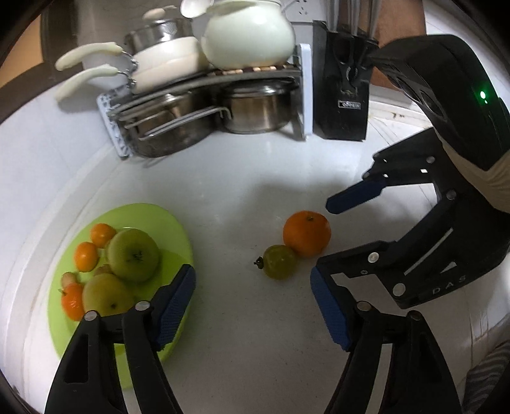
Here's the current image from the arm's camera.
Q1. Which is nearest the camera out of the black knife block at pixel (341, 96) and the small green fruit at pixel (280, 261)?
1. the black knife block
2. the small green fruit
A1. 2

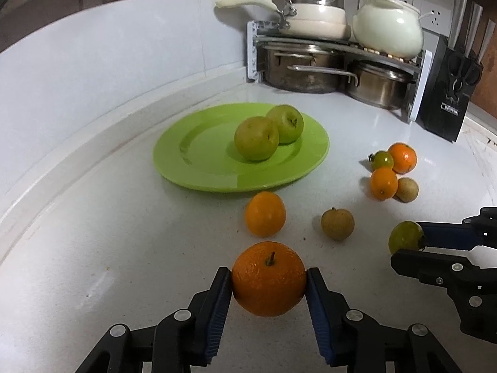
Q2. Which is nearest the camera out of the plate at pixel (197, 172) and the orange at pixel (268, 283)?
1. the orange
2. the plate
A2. 1

